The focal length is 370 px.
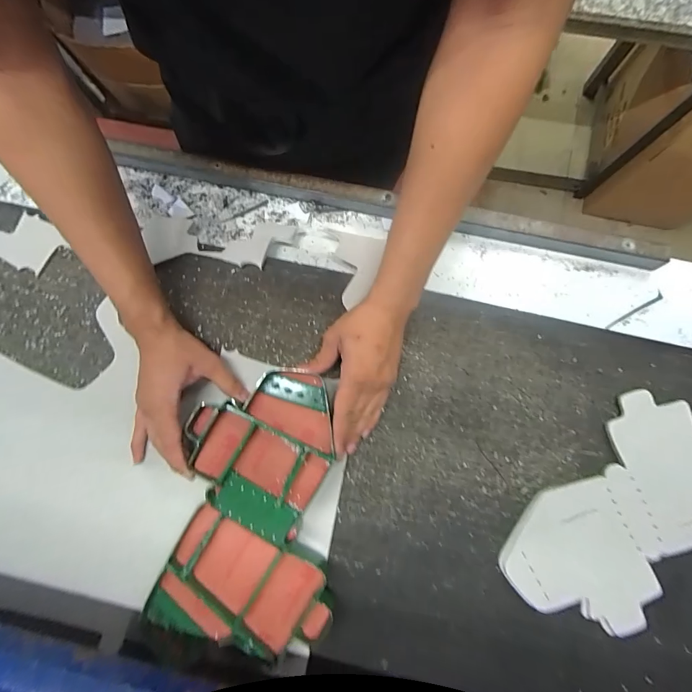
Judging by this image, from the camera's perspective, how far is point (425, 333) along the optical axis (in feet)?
1.410

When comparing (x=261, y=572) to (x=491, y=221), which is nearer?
(x=261, y=572)

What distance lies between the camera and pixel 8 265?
1.477 ft

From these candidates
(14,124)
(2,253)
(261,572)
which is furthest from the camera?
(2,253)

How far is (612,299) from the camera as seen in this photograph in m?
0.460

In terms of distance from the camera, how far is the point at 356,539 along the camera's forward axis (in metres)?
0.396

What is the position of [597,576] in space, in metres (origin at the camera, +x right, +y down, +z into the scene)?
(0.260, 0.238, 0.378)

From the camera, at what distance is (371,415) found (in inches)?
15.67

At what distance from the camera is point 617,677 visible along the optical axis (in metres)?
0.370

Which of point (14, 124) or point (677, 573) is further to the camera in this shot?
point (677, 573)

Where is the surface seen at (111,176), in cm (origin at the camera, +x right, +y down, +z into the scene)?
(-21.7, -15.7, 33.8)

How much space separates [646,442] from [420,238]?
0.332m

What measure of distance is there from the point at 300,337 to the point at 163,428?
0.562 feet

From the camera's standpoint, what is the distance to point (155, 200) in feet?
1.612

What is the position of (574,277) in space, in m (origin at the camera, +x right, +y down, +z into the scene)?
(0.292, -0.088, 0.468)

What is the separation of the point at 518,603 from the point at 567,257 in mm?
404

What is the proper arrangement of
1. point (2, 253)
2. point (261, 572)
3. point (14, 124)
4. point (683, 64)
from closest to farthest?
point (14, 124), point (261, 572), point (2, 253), point (683, 64)

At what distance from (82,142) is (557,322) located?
50.9cm

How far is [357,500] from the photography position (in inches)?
15.80

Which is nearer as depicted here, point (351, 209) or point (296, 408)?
point (296, 408)

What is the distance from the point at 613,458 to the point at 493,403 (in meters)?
0.138

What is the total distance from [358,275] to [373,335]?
0.107 meters

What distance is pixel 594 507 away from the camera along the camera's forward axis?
1.293 ft
